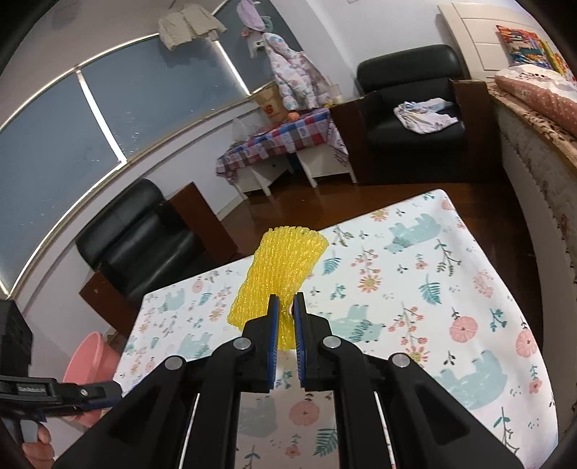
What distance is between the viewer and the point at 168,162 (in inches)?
64.50

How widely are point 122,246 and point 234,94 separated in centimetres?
194.2

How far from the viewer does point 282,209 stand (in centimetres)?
164.6

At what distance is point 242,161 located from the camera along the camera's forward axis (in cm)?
182.1

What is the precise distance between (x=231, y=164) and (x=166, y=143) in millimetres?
644

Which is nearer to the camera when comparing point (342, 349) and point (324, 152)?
point (342, 349)

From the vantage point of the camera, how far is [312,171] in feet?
5.197

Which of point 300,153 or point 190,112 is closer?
point 300,153

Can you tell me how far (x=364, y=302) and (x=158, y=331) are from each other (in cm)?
29.4

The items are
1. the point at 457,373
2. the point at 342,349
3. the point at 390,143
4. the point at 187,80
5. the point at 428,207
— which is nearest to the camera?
the point at 342,349

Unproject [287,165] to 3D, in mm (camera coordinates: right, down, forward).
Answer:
(5, -805, 2146)

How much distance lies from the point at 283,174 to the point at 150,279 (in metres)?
1.630

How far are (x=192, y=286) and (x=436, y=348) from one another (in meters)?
0.321

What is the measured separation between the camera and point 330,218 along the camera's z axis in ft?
4.082

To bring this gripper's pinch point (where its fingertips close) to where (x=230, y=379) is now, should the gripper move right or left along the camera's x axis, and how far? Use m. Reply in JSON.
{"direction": "left", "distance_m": 0.018}

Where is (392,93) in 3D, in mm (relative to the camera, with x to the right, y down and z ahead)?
(702, -1003, 1102)

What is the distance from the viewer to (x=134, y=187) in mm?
1374

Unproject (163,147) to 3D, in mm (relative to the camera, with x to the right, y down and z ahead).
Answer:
(-1065, -832, 1556)

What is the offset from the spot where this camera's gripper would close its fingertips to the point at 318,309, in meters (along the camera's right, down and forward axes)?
(0.027, 0.023, 0.067)

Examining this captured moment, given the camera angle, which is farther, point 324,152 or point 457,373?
point 324,152

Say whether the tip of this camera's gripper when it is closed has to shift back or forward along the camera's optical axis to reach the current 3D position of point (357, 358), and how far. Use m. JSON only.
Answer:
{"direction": "back", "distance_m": 0.064}

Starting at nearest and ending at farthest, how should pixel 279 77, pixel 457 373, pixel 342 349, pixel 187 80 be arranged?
pixel 342 349
pixel 457 373
pixel 279 77
pixel 187 80

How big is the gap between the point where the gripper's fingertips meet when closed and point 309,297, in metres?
0.086

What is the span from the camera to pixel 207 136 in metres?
1.871

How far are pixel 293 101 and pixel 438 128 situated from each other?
1.077m

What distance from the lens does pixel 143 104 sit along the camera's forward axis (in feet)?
4.421

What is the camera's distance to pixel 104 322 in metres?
1.304
